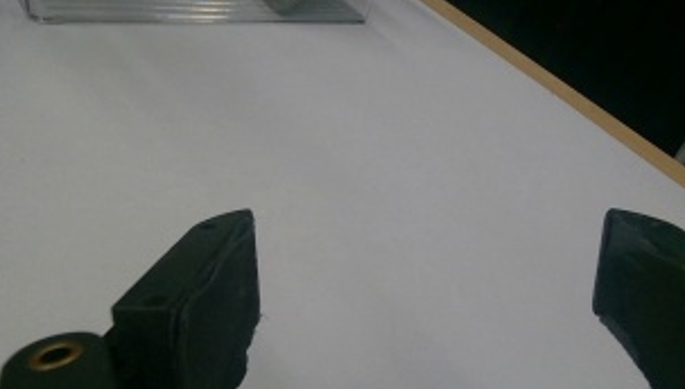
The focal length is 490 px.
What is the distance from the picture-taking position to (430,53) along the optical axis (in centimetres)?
42.9

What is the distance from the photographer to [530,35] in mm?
1496

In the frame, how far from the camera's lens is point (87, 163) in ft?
0.759

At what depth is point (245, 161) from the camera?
26.0 centimetres

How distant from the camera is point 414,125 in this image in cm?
33.2

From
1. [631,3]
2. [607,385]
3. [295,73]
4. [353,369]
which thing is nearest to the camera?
[353,369]

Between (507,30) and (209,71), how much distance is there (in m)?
1.420

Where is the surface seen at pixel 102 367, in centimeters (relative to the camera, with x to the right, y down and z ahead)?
(-2.9, 2.1, 6.2)

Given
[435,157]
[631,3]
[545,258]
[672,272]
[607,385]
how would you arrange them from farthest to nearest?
[631,3], [435,157], [545,258], [607,385], [672,272]

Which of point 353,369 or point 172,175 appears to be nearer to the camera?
point 353,369

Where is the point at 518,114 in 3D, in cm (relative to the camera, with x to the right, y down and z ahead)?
(14.3, -6.5, 38.9)

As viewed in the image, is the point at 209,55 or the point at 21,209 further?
the point at 209,55

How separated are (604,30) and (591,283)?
152.2 cm

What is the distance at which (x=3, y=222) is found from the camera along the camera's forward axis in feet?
0.652

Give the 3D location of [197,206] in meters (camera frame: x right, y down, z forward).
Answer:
(-0.065, 0.006, 0.229)

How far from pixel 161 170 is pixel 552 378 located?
20.2 centimetres

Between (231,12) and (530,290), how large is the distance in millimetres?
288

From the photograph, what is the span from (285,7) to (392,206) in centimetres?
21.2

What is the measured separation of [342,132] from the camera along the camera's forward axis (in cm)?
30.3

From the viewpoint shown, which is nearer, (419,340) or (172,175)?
(419,340)

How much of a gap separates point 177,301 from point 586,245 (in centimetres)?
27.5

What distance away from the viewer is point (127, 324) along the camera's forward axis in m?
0.067

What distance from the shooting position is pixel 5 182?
213 millimetres
